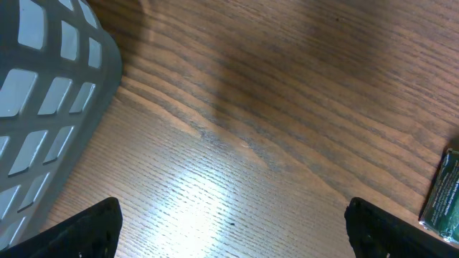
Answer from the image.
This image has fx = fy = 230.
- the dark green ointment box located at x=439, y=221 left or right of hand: right
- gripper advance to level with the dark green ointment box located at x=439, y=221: 5.3 centimetres
